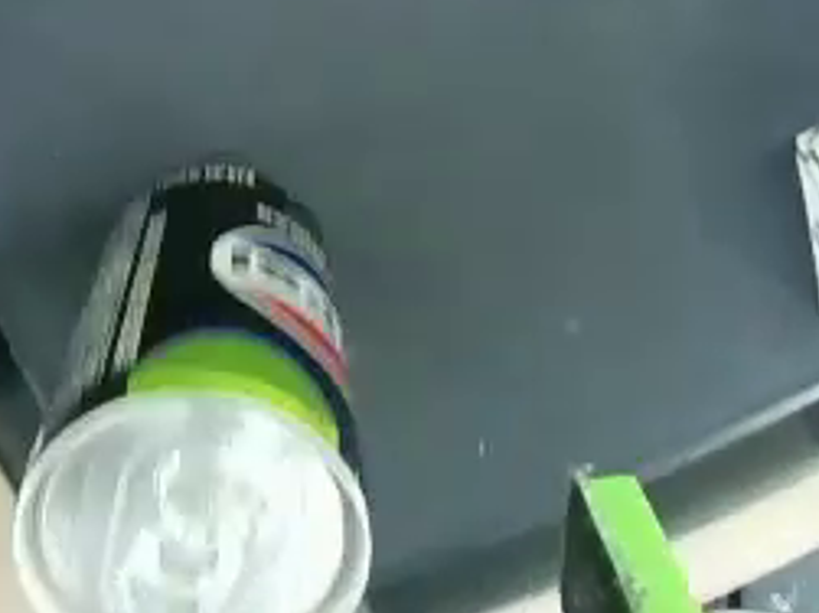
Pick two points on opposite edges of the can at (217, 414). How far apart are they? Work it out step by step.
True size: about 4.6 cm
Endpoints: (47, 414), (350, 414)
Size in pixels = 350 - 47 = 303 px
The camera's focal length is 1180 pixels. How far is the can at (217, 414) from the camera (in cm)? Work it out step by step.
Depth = focal length * true size / size in pixels = 1180 * 4.6 / 303 = 17.9 cm
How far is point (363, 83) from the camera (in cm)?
26.4
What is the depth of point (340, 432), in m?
0.174
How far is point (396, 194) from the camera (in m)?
0.272
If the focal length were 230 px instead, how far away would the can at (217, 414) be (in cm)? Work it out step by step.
Depth = focal length * true size / size in pixels = 230 * 4.6 / 303 = 3.5 cm
